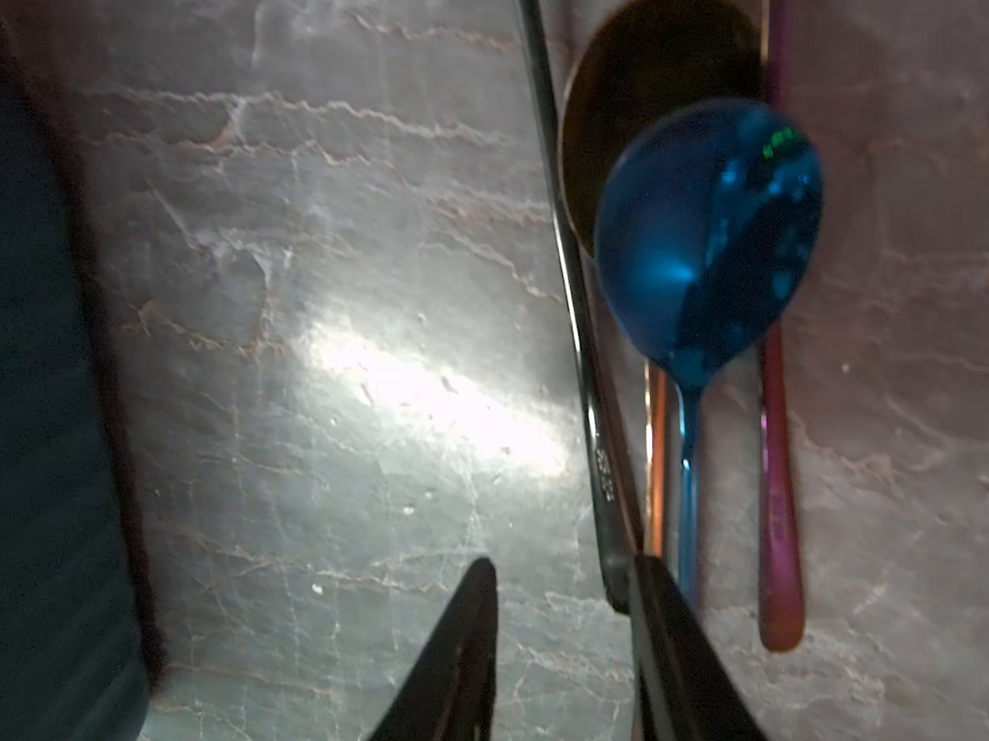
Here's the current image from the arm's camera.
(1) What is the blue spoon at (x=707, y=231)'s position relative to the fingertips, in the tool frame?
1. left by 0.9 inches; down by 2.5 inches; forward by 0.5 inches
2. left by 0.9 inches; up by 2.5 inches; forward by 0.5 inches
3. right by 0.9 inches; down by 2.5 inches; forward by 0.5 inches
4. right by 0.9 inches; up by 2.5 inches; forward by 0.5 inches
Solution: 4
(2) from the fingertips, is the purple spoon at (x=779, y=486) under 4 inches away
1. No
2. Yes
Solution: 2
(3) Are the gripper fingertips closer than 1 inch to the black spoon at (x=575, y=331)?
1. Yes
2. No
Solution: 2
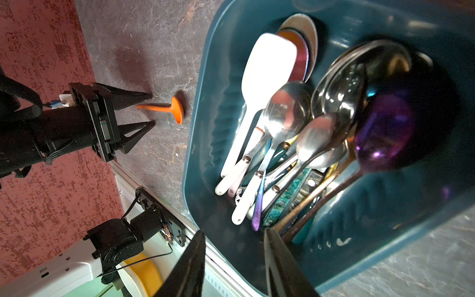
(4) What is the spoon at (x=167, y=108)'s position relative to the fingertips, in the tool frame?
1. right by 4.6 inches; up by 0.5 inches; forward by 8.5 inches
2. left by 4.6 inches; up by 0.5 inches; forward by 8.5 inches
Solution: 2
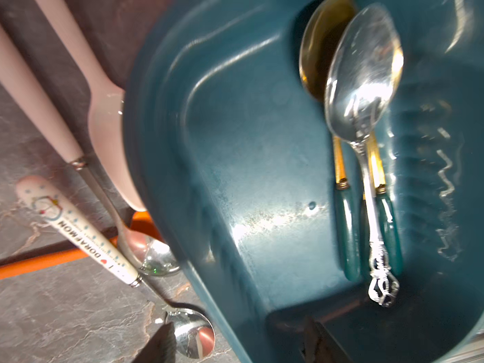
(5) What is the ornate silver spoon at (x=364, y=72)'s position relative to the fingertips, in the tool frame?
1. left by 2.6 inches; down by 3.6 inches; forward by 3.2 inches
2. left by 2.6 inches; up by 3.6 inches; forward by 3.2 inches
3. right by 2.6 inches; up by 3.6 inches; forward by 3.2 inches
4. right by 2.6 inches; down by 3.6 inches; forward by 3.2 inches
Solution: 3
